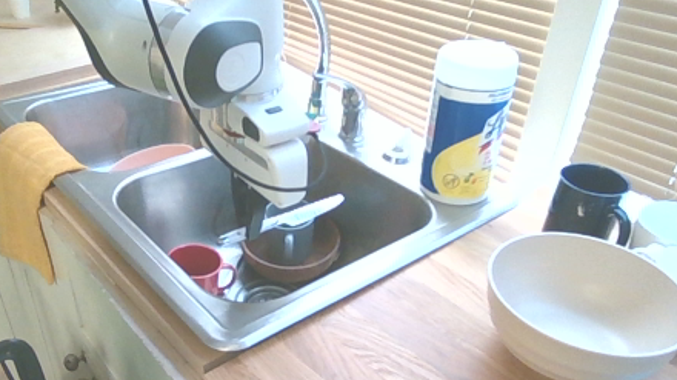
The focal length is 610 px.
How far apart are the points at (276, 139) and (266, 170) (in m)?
0.05
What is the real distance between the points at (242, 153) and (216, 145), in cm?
6.9
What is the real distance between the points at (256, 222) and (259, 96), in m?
0.19
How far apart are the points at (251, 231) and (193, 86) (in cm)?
27.6
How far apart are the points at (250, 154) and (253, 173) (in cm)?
2.2
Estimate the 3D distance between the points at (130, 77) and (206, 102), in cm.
9.2
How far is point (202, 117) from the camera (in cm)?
80.7
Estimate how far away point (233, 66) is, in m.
0.60
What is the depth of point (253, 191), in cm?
77.1
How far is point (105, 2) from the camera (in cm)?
60.0
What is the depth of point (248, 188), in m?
0.78
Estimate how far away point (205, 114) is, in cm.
79.7
